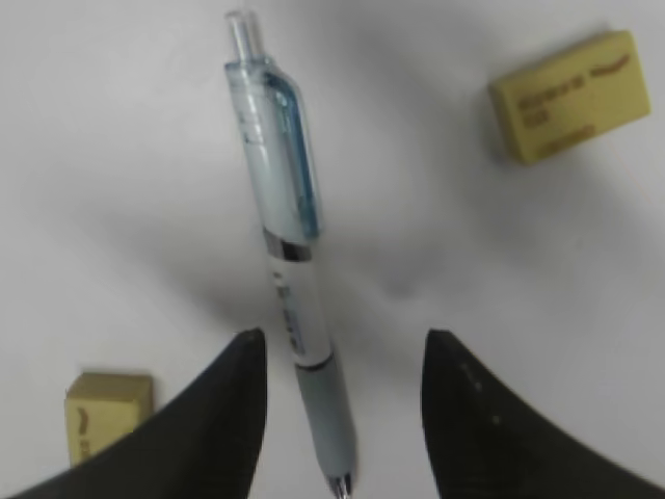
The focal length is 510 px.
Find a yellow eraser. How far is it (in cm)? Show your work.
Location: (587, 90)
Edges: (555, 56), (589, 137)
Size in pixels = sqrt((589 - 555)^2 + (137 - 56)^2) = 88 px
Actual size ≈ 2.1 cm
Depth = focal length * actual size / size in pixels = 510 * 2.1 / 88 = 12.2 cm
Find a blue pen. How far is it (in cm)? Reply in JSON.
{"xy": [264, 94], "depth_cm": 12.6}
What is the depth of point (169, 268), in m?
0.144
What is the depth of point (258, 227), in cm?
14.1
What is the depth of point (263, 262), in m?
0.145
